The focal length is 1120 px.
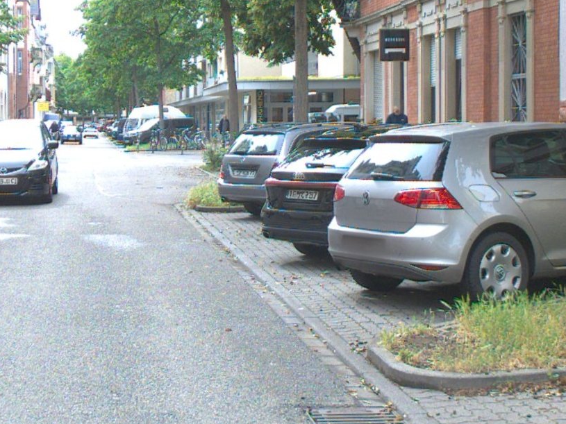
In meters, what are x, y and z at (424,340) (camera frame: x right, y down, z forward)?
(0.95, 0.83, 7.79)

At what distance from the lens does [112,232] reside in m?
16.0

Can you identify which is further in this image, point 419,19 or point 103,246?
point 419,19

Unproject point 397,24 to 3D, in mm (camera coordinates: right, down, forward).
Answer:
(3139, -4913, 30930)

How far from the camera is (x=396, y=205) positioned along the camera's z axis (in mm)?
9245

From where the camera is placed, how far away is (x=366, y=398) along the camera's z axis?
6645 millimetres

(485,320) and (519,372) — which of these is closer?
(519,372)

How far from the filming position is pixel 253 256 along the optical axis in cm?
1312

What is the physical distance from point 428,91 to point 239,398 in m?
22.6

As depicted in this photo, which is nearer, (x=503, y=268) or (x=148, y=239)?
(x=503, y=268)

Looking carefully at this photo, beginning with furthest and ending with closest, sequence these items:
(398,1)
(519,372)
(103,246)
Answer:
(398,1)
(103,246)
(519,372)

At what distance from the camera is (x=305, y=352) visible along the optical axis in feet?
25.6

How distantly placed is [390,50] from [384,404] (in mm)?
23134

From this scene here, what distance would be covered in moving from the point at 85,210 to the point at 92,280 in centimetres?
871

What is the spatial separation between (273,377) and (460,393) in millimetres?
1161

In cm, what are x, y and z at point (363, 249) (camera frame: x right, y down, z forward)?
(66, 29, 945)

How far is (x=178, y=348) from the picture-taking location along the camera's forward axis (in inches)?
309

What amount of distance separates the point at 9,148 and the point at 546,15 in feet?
34.7

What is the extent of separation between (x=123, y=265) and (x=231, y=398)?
6.02 metres

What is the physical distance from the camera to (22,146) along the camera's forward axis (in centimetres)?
2345

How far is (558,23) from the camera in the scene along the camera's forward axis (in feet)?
68.0

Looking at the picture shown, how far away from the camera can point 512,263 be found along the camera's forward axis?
9223 millimetres

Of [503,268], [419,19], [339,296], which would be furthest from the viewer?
[419,19]
